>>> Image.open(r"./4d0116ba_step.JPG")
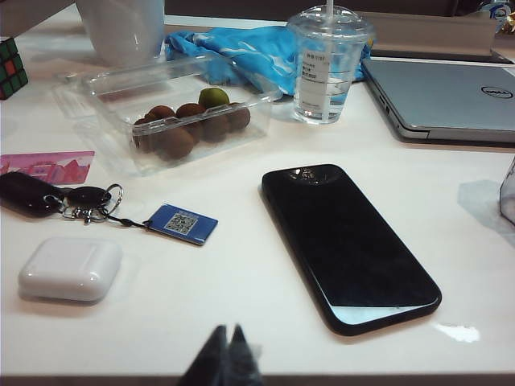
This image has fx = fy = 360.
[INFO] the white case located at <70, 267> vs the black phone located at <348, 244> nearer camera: The white case
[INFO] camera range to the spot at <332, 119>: 44.0 cm
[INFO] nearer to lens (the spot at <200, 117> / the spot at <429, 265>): The spot at <429, 265>
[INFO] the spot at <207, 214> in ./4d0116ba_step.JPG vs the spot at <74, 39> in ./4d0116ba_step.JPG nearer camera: The spot at <207, 214> in ./4d0116ba_step.JPG
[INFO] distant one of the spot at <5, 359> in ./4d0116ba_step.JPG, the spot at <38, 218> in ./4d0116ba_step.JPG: The spot at <38, 218> in ./4d0116ba_step.JPG
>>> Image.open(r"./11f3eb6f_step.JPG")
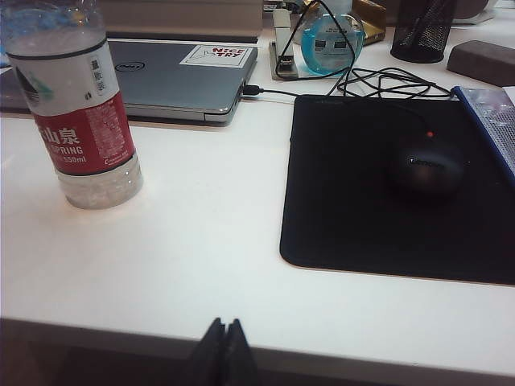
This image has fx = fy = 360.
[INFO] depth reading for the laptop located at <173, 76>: 47.8 cm
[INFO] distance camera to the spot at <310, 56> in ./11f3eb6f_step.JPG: 52.0 cm
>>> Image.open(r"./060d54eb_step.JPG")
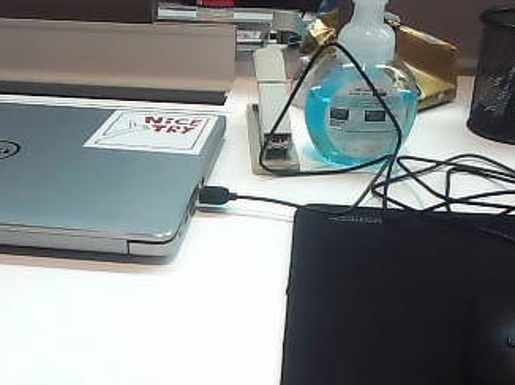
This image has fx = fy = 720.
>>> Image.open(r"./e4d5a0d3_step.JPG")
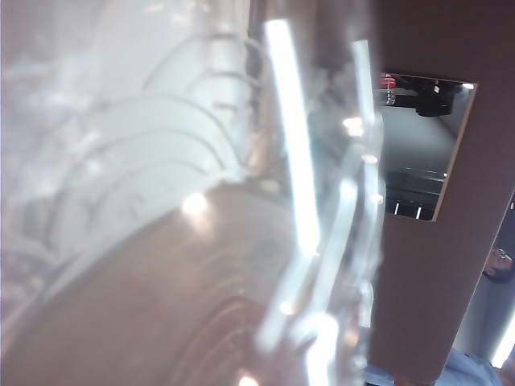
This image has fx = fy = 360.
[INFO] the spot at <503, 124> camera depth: 46.2 cm
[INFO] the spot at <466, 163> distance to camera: 49.3 cm
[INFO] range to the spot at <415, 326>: 60.7 cm
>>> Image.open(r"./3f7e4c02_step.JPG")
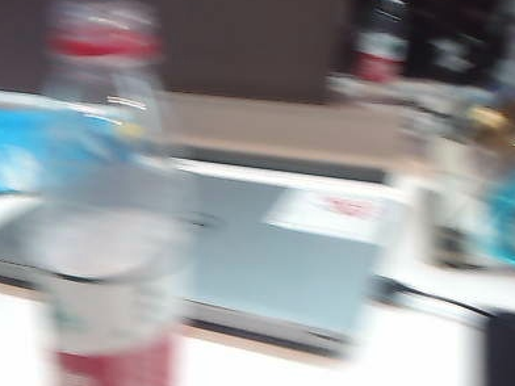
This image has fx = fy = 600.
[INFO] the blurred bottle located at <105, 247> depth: 22.5 cm
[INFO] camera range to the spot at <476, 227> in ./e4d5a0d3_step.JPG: 51.6 cm
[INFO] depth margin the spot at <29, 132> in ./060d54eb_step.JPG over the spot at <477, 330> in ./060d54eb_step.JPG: 24.3 cm
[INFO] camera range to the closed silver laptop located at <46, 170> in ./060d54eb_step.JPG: 51.0 cm
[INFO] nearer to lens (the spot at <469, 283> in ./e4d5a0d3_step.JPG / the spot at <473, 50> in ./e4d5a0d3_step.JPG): The spot at <473, 50> in ./e4d5a0d3_step.JPG
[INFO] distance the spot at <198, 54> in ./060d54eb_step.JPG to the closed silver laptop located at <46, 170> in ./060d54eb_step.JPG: 31.1 cm
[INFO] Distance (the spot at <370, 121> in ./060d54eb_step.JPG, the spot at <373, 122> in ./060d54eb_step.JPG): 0.3 cm
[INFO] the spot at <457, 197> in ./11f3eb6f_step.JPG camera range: 30.9 cm
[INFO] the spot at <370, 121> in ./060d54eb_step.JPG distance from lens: 55.8 cm
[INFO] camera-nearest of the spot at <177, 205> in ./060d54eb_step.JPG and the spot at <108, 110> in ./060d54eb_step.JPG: The spot at <177, 205> in ./060d54eb_step.JPG
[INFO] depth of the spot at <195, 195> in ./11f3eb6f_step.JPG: 31.9 cm
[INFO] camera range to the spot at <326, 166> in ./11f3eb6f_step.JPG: 34.7 cm
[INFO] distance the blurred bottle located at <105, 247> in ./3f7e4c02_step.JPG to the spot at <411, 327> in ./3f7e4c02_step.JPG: 26.3 cm
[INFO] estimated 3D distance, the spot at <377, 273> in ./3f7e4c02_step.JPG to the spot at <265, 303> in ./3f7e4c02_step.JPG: 9.4 cm
